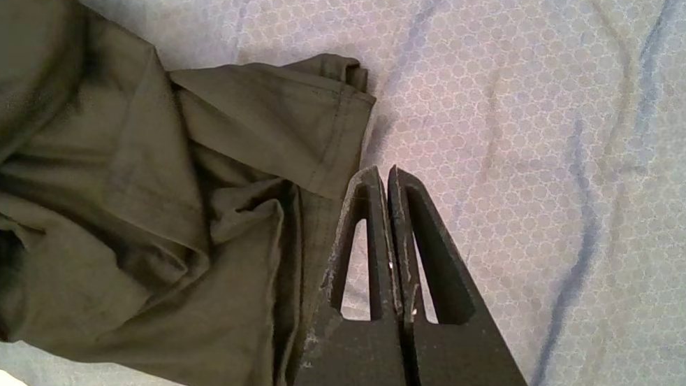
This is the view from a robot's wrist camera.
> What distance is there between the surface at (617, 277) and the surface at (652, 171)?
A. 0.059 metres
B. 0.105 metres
A
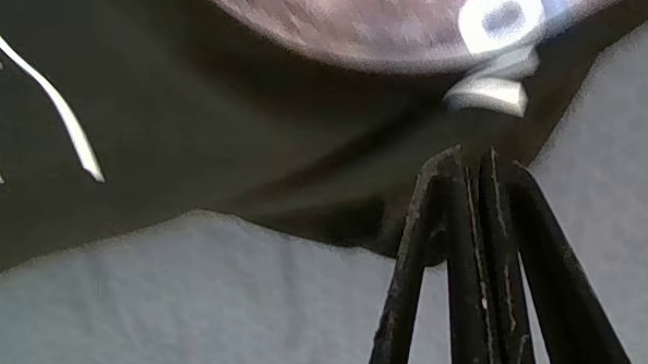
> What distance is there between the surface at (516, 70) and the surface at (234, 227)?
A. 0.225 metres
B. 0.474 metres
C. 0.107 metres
C
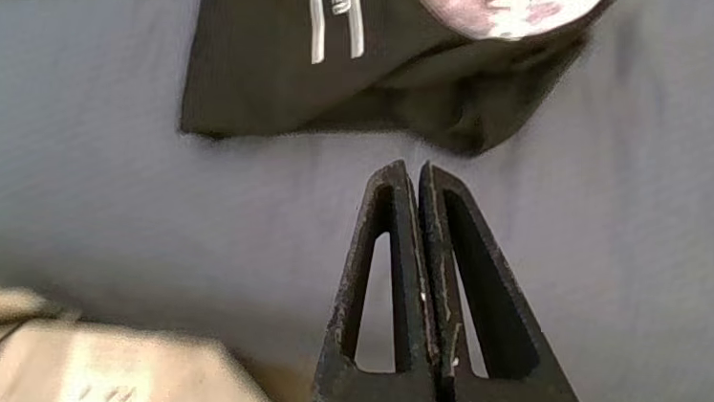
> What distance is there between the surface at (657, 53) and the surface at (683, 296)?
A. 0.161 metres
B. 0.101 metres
A
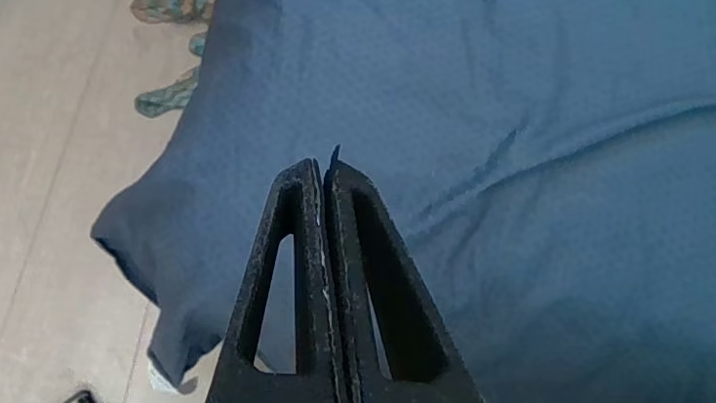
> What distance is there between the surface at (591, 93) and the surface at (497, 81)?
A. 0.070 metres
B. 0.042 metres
A
